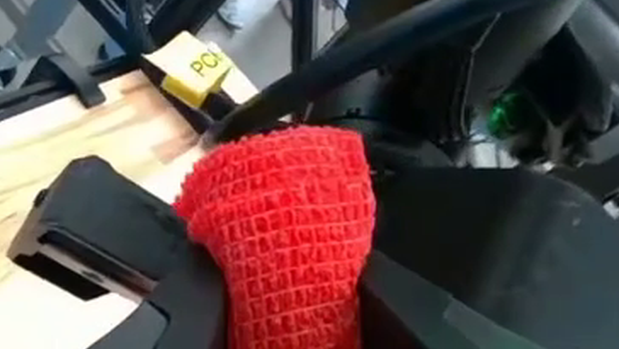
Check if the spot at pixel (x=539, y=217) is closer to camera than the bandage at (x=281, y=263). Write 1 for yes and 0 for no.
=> 0
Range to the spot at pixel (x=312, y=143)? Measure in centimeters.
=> 9.0 cm
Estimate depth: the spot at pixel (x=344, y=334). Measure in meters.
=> 0.082 m
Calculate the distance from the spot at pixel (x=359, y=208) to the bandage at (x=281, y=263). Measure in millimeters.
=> 16 mm
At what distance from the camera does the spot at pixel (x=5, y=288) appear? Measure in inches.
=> 11.9 in
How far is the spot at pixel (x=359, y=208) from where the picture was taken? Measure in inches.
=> 3.6 in
